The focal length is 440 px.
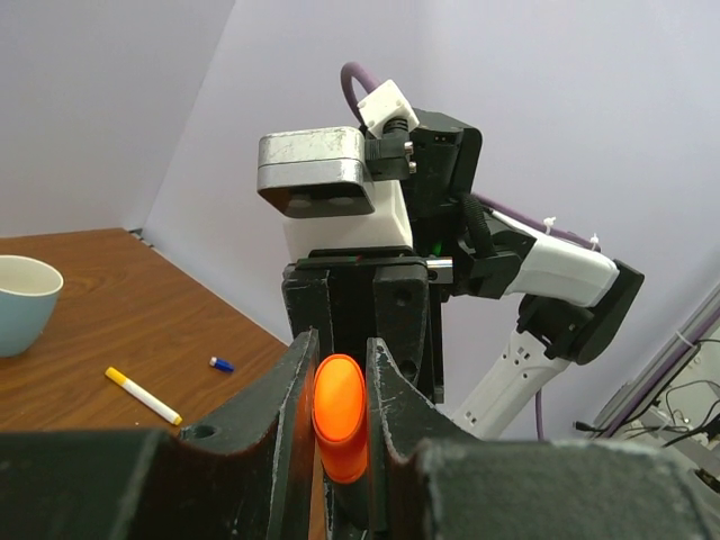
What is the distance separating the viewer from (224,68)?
0.899m

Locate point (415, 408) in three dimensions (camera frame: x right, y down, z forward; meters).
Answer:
(0.010, 0.028, 0.090)

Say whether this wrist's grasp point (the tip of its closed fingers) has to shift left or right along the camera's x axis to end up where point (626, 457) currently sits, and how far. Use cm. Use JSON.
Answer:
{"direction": "right", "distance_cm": 2.9}

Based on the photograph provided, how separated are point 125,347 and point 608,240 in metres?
0.801

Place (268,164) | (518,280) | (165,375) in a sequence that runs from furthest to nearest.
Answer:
(165,375) → (518,280) → (268,164)

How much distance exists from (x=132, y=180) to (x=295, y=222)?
2.809 ft

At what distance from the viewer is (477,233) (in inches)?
11.45

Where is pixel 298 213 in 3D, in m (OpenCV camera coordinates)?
(-0.030, -0.026, 0.191)

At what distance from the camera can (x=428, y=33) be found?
776mm

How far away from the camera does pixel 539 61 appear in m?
0.734

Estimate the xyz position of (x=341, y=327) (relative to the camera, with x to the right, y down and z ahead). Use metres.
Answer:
(-0.012, 0.026, 0.207)

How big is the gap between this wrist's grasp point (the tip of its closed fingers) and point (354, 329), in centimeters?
6.2

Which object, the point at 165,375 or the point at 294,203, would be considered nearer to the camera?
the point at 294,203

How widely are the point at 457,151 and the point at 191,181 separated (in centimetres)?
85.4

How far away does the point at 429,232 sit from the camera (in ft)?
0.942

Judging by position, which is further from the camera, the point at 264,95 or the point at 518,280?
the point at 264,95

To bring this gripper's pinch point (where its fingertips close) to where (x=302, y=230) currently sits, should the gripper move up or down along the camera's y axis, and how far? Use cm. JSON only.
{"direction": "up", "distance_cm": 4.5}

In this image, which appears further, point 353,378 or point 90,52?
point 90,52

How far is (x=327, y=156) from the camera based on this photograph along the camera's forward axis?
0.164 meters

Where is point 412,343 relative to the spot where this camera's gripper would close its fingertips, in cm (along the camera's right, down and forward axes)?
(2.8, 0.6, 4.0)

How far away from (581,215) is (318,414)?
75.9 centimetres

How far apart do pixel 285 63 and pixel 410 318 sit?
0.822 meters

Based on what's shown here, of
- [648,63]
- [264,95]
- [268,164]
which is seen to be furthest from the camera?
[264,95]

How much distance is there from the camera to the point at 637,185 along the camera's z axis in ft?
2.379

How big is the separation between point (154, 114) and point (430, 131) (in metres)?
0.803

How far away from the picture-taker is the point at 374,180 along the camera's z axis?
17.8cm

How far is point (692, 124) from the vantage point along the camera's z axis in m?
0.689
